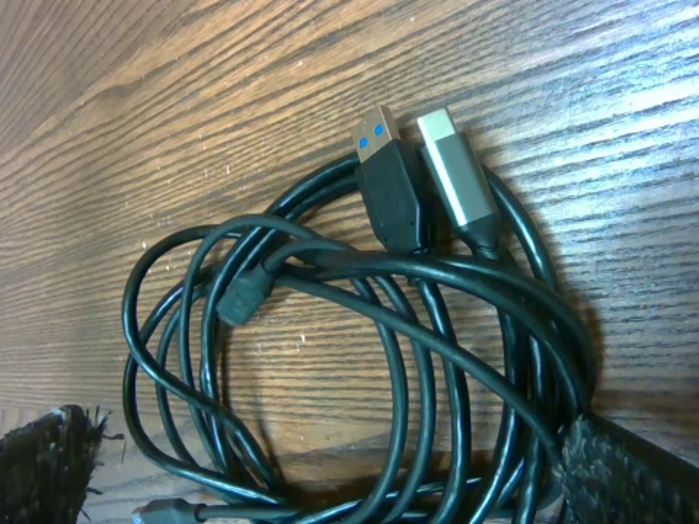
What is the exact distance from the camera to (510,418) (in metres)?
0.114

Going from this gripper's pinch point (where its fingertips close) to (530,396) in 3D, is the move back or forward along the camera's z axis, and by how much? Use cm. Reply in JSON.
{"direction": "forward", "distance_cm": 1.9}

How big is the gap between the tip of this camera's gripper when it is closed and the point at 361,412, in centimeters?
5.7

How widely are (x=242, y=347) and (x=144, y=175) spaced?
92 millimetres

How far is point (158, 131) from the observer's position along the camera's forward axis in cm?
20.1

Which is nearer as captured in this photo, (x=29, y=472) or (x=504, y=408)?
(x=29, y=472)

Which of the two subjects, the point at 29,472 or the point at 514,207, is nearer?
the point at 29,472

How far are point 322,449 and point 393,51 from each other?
5.07 inches

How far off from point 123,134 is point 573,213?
0.196m

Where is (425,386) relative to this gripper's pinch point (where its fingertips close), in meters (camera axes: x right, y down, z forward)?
(0.024, -0.001, 0.034)

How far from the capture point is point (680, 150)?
3.93 inches

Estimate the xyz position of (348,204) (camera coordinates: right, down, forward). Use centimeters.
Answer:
(0.0, -1.8, 14.8)

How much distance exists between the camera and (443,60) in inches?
5.01

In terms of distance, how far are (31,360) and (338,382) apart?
24.1cm

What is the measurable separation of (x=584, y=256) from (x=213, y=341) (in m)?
0.130

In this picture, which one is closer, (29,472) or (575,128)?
(29,472)

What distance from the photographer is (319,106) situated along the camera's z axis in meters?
0.151

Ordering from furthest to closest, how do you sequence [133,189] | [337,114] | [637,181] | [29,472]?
[133,189] → [337,114] → [637,181] → [29,472]

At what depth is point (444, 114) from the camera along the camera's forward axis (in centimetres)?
11.2

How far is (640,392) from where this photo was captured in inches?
4.22

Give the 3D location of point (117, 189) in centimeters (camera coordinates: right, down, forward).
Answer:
(-11.1, -3.5, 22.2)

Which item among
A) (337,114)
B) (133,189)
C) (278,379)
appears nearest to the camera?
(337,114)

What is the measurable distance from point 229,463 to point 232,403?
0.022m

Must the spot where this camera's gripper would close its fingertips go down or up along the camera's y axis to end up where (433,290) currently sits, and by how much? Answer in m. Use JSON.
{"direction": "up", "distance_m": 0.027}

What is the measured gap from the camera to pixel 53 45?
0.249m

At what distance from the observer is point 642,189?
10.4cm

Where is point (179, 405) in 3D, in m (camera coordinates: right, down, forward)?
(-0.075, 0.063, 0.205)
